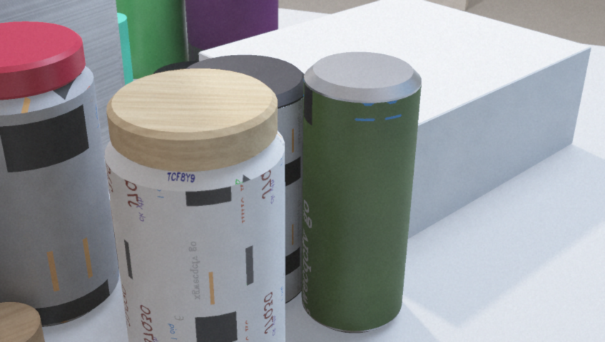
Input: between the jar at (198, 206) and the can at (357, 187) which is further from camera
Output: The can.
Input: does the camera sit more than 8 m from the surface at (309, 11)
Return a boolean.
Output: False
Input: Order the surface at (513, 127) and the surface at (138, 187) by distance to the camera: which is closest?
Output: The surface at (138, 187).
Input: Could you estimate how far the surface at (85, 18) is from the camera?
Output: 0.454 m.
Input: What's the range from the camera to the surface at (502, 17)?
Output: 3.758 m.
